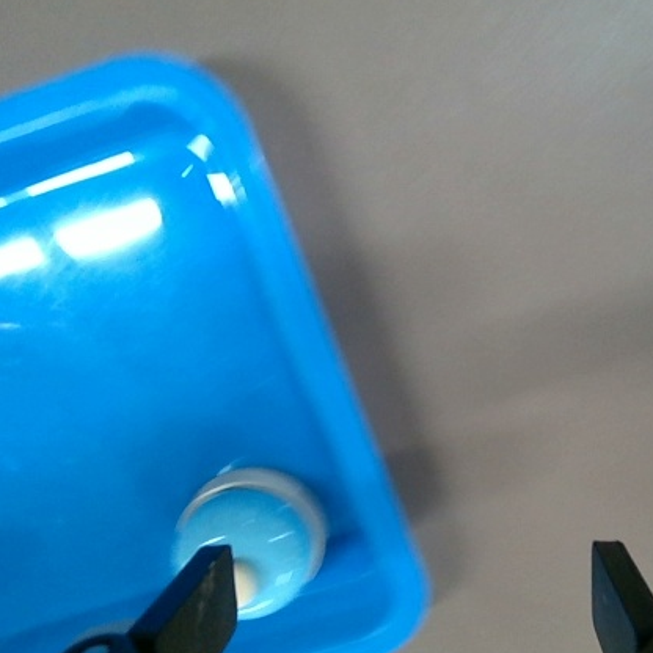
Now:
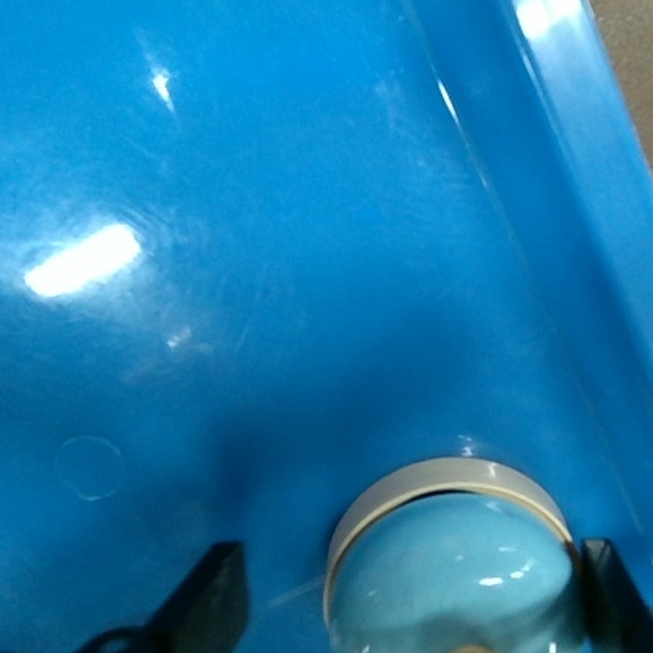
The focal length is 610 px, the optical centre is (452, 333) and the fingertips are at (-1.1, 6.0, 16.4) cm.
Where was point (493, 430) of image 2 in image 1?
[268, 453]
